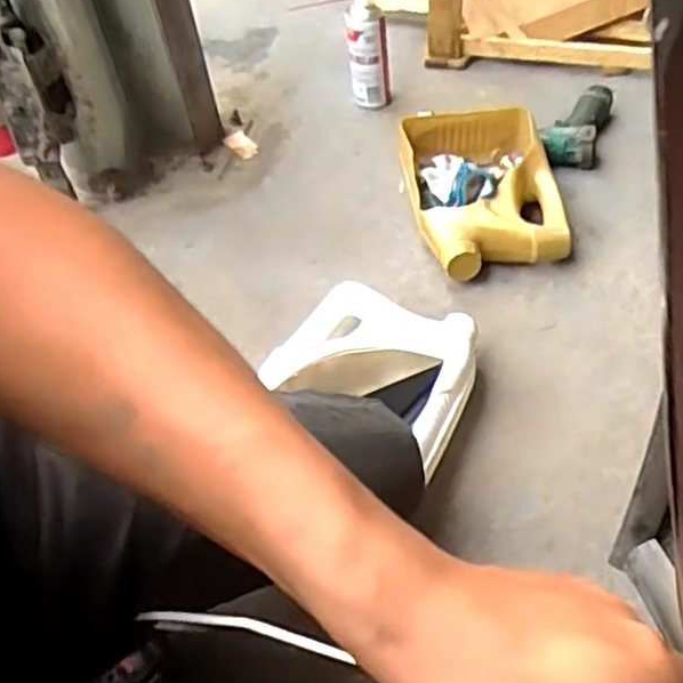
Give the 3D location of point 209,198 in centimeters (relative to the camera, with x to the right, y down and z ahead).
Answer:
(-19.0, -21.8, 123.5)

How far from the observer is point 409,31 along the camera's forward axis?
1.543 meters

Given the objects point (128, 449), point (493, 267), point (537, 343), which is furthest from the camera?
point (493, 267)

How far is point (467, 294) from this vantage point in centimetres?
103.5

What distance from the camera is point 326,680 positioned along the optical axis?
652mm

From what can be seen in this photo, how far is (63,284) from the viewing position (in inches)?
10.92

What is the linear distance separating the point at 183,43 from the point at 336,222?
379 mm

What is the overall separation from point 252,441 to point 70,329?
71 millimetres

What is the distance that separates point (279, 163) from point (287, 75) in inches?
9.53

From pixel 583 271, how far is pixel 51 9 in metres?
0.755

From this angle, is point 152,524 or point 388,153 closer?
point 152,524

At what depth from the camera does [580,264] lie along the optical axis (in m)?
1.043

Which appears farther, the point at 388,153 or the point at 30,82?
the point at 388,153

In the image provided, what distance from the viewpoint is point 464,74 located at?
4.674ft

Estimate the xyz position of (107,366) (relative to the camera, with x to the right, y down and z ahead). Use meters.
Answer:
(-0.071, 0.008, 0.261)

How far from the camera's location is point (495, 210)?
1.022 metres

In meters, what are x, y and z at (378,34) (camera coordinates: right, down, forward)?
(0.068, -0.494, 1.255)

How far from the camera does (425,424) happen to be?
79.8 centimetres

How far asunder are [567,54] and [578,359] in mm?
721

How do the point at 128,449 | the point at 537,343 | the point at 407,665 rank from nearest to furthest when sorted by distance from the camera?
1. the point at 407,665
2. the point at 128,449
3. the point at 537,343

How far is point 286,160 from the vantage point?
4.150ft

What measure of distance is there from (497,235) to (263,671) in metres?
0.607

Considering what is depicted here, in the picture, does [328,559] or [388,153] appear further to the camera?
[388,153]
